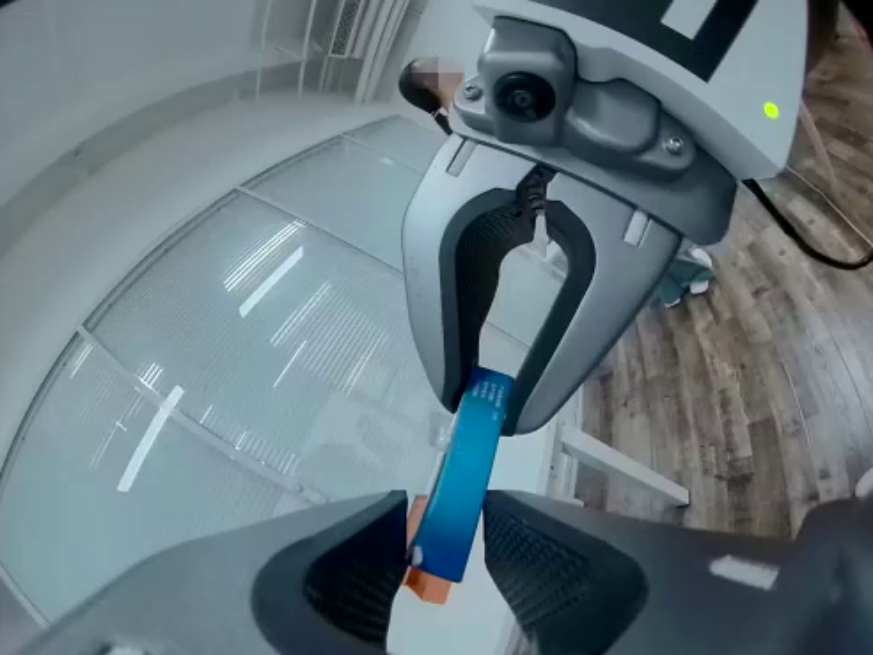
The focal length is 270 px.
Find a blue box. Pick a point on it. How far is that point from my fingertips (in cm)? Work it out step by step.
Where the fingertips would meet: at (457, 487), depth ≈ 11.0 cm
Blue box: at (453, 485), depth ≈ 9.7 cm
Ahead = object depth - fingertip depth = 9.7 - 11.0 = -1.3 cm
Right of the fingertips ≈ -0.2 cm
Down from the fingertips ≈ -0.7 cm
Total distance = sqrt(ahead^2 + right^2 + down^2) = sqrt((-1.3)^2 + (-0.2)^2 + (-0.7)^2) = 1.5 cm
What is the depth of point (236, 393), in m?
0.824
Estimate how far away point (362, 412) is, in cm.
100.1
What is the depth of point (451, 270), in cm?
10.8
